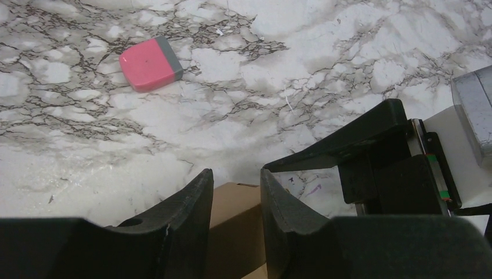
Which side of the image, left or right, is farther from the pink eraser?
right
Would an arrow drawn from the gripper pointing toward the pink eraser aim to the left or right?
left
